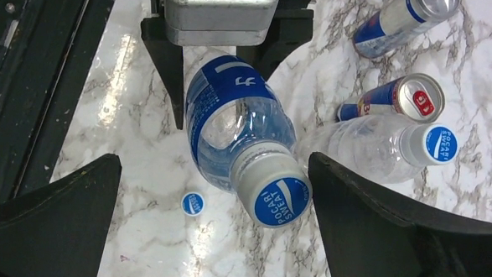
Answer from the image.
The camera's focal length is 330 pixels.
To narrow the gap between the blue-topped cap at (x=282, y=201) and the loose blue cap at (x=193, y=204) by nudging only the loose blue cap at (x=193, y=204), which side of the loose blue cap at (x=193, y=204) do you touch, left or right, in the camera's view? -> left
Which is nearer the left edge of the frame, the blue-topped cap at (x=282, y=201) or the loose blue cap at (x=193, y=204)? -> the loose blue cap
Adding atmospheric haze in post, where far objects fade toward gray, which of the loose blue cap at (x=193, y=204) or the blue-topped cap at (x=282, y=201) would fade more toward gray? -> the loose blue cap
